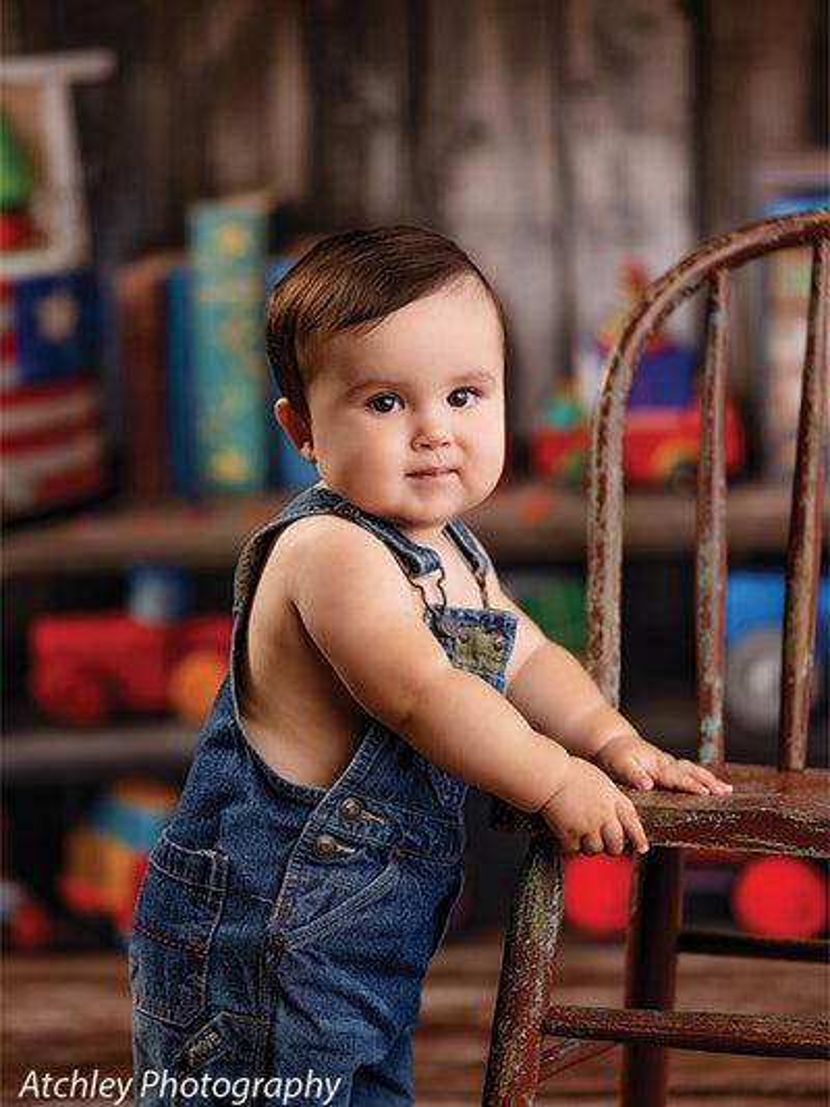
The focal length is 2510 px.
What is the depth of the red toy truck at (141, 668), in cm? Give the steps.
Opposite edges: (28, 668), (225, 668)
Actual span: about 17.4 cm
Apparent span = 225 - 28 = 197 px
Distance from the camera = focal length * actual span / apparent span = 2510 * 17.4 / 197 = 221.7 cm
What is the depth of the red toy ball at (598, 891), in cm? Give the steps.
Opposite edges: (599, 856), (599, 938)
Actual span: about 7.3 cm
Apparent span = 938 - 856 = 82 px
Distance from the camera = focal length * actual span / apparent span = 2510 * 7.3 / 82 = 223.5 cm
